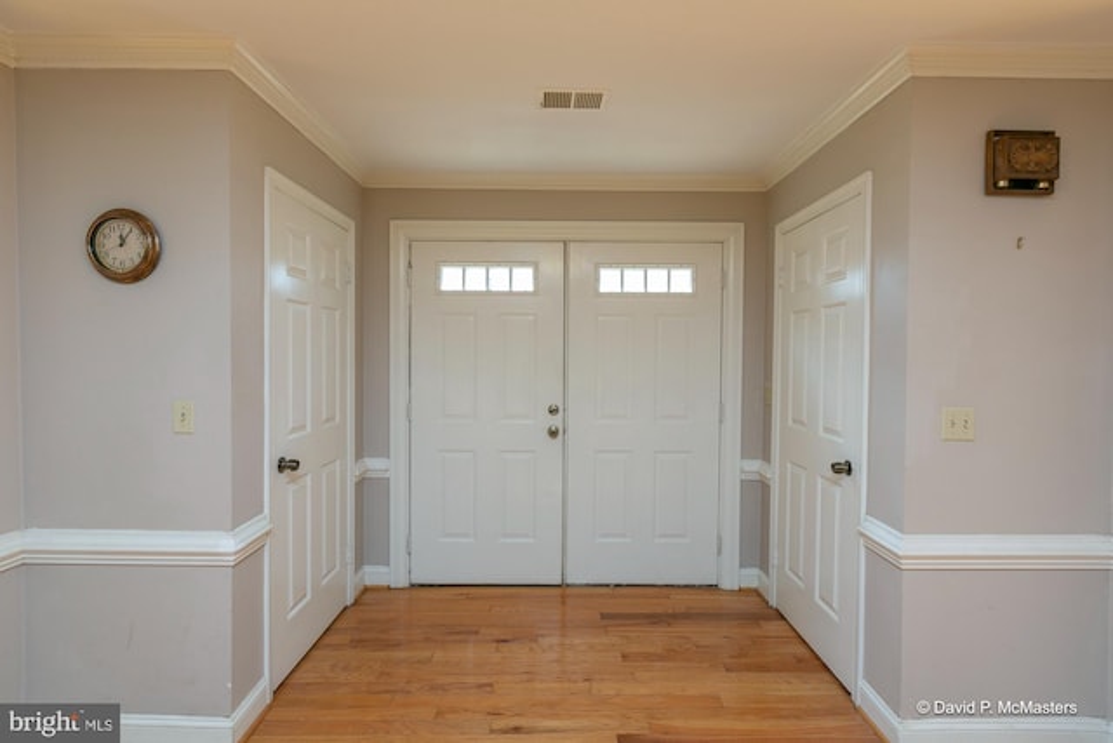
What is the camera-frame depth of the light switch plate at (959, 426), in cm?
215.4
